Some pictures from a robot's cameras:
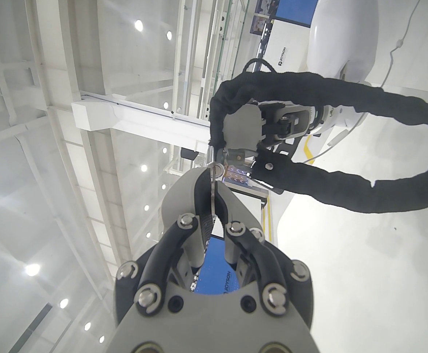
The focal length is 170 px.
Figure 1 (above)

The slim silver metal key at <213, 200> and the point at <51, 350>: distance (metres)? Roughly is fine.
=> 7.3 metres.
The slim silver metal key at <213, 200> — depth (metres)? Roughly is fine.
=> 0.1 metres.
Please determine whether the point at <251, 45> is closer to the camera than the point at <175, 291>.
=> No.
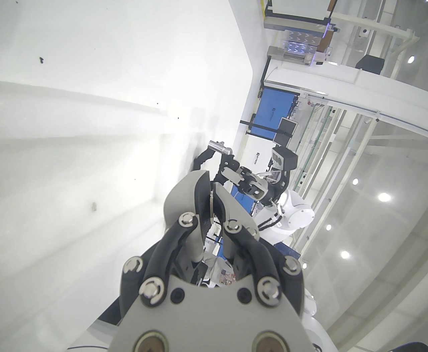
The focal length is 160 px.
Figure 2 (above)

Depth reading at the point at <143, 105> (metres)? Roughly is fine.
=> 0.2 metres.
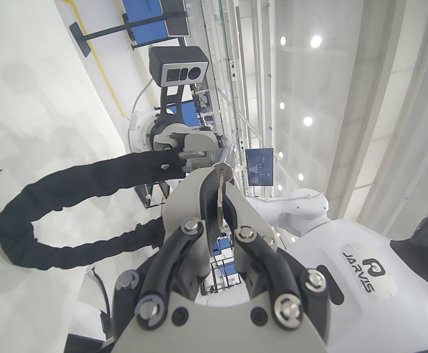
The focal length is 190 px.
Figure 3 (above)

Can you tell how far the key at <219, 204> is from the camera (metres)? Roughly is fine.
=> 0.1 metres.
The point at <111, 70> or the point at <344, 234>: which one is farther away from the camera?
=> The point at <111, 70>.
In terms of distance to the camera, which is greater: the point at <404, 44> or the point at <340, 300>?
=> The point at <404, 44>.
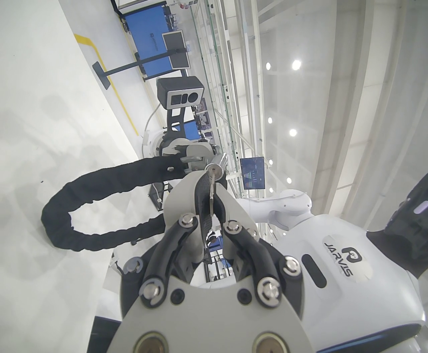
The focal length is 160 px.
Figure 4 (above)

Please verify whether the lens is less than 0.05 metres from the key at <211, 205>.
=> No.
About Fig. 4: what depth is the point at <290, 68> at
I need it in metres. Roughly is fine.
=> 4.1 metres.
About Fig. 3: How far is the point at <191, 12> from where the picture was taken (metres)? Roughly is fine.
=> 4.4 metres.
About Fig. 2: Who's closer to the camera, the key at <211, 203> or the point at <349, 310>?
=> The key at <211, 203>.
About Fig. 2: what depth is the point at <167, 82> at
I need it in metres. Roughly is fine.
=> 0.2 metres.
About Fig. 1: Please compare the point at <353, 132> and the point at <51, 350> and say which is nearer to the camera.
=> The point at <353, 132>.
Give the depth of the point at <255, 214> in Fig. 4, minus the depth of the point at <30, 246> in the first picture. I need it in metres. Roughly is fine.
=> -2.9 metres.
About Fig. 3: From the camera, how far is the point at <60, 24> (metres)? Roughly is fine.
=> 0.4 metres.
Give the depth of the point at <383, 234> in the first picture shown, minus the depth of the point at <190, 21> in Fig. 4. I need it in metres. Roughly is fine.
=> -3.6 metres.
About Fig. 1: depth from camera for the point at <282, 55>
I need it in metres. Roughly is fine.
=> 3.5 metres.
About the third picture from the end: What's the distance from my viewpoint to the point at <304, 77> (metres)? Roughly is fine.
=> 3.5 metres.
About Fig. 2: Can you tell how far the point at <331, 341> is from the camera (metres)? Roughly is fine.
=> 0.4 metres.
